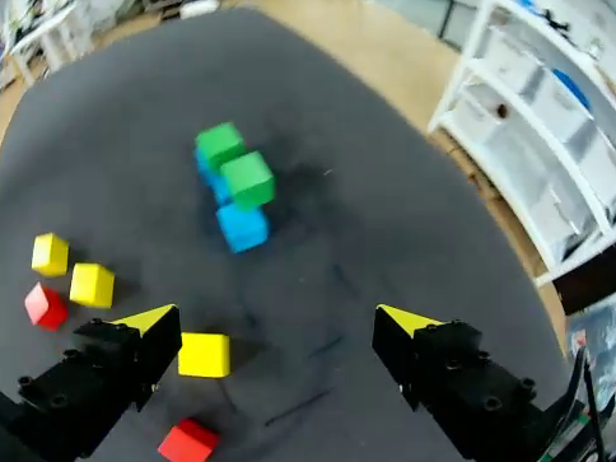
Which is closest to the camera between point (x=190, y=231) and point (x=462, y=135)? Point (x=190, y=231)
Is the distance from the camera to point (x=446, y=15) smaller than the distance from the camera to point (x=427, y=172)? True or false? False
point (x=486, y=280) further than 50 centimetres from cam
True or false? False
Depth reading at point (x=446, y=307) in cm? ~22.0 centimetres
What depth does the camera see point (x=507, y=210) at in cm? ~120.5 centimetres
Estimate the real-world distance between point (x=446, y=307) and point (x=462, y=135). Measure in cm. ~137.1 centimetres
